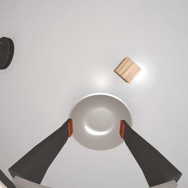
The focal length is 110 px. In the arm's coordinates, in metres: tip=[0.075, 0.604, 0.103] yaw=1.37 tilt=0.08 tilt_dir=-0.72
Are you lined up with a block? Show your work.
Block: at (127, 70)
Going straight down, the gripper lands at: (98, 110)
Error right in the picture ≈ 0.048 m
Error up in the picture ≈ 0.080 m
Picture right, in the arm's axes = (cos(yaw), sin(yaw)) = (cos(1.37), sin(1.37)) = (0.199, 0.980)
Picture up, in the arm's axes = (-sin(yaw), cos(yaw)) = (-0.980, 0.199)
Move = error right × picture right + error up × picture up = 0.048 × (0.199, 0.980) + 0.080 × (-0.980, 0.199) = (-0.069, 0.063) m
Goal = tip + move = (0.075, 0.604) + (-0.069, 0.063) = (0.006, 0.667) m
Length of the move = √((-0.069)² + 0.063²) = 0.093 m
Lined up (within 0.02 m)? 0.093 ≥ 0.02, so no
